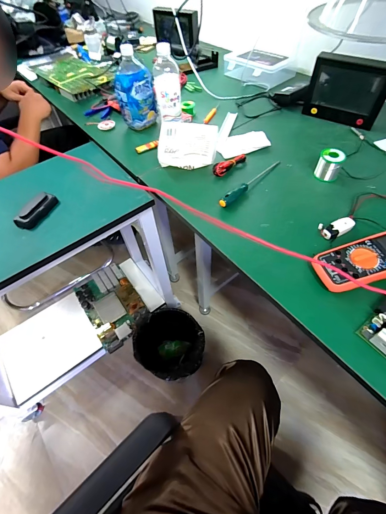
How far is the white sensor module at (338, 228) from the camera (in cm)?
54.6
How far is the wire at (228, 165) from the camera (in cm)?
67.9
